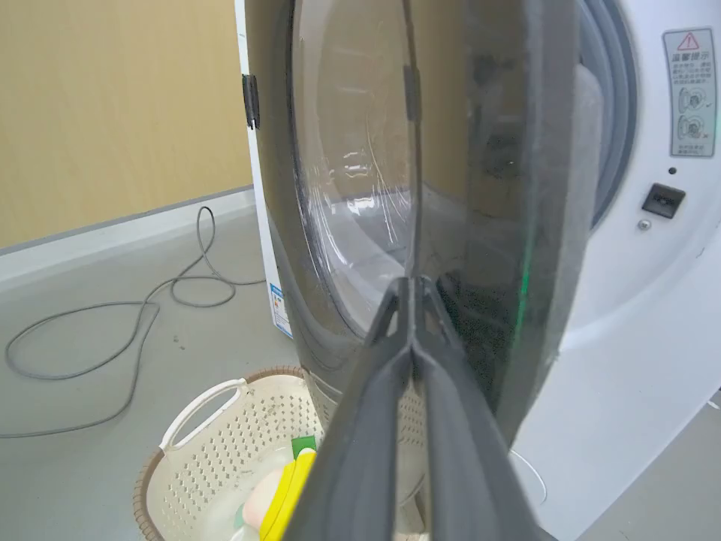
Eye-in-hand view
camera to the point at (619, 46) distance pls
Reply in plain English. The camera is separated from the point at (619, 46) by 22.8 centimeters.
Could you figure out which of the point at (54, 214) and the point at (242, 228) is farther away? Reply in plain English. Given the point at (54, 214) and the point at (242, 228), the farther one from the lens is the point at (242, 228).
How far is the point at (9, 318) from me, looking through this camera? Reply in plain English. The camera sees the point at (9, 318) at a depth of 81.9 centimeters.
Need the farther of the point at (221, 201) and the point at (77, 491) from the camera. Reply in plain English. As for the point at (221, 201) and the point at (77, 491), the farther away is the point at (221, 201).
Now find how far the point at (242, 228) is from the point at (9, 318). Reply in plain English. A straight line from the point at (9, 318) to the point at (242, 228) would be 55.9 centimeters long.
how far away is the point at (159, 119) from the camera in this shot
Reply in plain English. The camera is separated from the point at (159, 119) by 96.9 centimeters.
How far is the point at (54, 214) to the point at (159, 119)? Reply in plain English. Going straight from the point at (54, 214) to the point at (159, 119) covers 33.1 centimeters.
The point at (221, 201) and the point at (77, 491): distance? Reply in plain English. Between the point at (221, 201) and the point at (77, 491), the distance is 83.8 centimeters.
